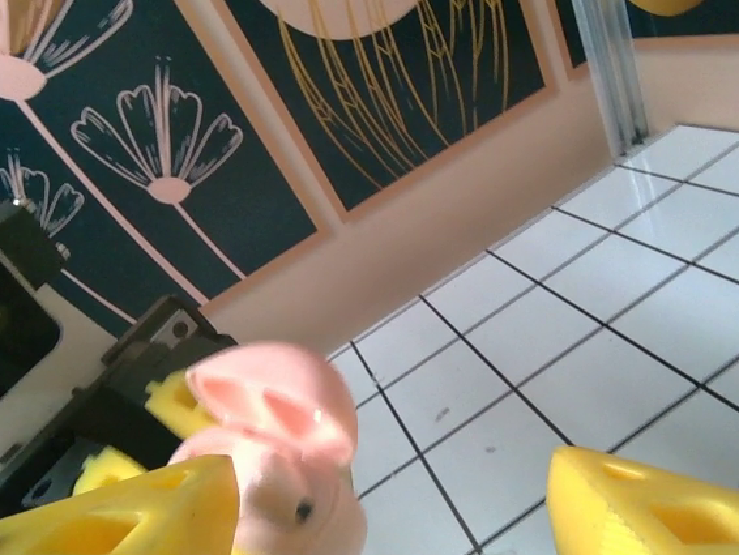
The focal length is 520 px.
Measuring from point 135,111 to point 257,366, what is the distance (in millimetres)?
513

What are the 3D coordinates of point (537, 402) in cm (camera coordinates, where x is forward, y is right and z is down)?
(42.6, 14.0, 10.5)

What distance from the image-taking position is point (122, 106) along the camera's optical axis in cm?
52.8

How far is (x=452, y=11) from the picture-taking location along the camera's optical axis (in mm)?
599

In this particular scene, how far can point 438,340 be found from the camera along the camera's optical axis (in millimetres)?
550

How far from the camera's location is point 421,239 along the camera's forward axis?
691 millimetres

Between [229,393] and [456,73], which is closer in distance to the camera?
[229,393]

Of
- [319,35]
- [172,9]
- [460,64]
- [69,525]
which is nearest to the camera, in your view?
[69,525]

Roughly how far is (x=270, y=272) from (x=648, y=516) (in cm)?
60.1

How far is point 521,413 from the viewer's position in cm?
42.5

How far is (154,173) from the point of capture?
56.1 cm

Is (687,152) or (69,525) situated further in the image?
(687,152)

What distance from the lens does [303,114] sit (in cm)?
58.9

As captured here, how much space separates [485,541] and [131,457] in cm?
29.2

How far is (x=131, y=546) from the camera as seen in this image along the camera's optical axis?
61 mm

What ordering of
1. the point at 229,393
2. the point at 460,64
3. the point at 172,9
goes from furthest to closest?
1. the point at 460,64
2. the point at 172,9
3. the point at 229,393

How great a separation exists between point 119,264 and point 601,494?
603 mm

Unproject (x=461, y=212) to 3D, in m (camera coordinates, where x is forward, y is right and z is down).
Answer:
(0.696, 0.124, -0.088)

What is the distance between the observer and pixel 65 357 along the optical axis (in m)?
0.156

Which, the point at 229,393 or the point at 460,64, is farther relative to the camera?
the point at 460,64

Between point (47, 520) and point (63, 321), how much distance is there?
9.9 cm

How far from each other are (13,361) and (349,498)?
0.098m

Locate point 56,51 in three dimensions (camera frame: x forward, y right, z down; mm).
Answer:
(495, -297, -215)
